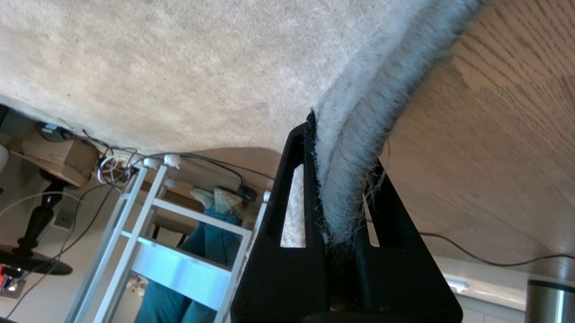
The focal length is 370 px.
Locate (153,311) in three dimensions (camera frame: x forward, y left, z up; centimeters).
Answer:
(156.8, 56.2, -63.1)

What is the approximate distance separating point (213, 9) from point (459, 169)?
43.2cm

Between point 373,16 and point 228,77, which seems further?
point 228,77

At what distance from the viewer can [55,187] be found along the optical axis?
5.851 ft

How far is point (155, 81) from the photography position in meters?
0.607

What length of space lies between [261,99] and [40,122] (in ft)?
3.864

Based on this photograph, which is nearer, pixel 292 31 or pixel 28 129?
pixel 292 31

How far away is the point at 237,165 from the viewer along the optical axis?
1026mm

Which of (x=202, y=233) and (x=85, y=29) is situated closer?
(x=85, y=29)

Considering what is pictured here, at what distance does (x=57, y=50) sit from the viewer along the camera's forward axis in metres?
0.613

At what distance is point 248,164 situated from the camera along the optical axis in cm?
98.5

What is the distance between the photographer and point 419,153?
1.824 feet

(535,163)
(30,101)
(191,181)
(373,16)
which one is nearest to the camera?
(373,16)

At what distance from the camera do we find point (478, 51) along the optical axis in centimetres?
31.6

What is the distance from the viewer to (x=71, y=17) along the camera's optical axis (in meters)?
0.481

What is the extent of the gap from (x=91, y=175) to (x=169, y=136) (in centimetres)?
93.9

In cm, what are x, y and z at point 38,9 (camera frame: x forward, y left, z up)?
(48.9, 33.3, 20.4)

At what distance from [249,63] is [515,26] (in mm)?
282

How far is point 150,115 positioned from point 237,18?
0.514 m

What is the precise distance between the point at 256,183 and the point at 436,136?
0.784 m

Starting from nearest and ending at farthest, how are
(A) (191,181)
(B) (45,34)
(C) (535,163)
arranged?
(C) (535,163)
(B) (45,34)
(A) (191,181)

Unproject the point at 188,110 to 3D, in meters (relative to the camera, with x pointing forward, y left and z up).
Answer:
(0.695, 0.185, 0.098)

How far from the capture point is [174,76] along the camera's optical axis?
0.561 meters
